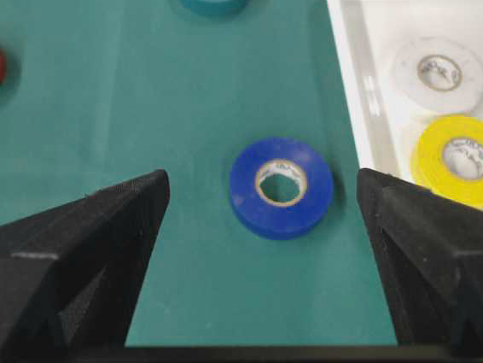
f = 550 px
closer to viewer the white tape at (440, 76) vs the blue roll at (271, 219) ... The blue roll.
the white tape at (440, 76) - width ... 74 mm.
breadth of the blue roll at (271, 219) ... 74 mm.
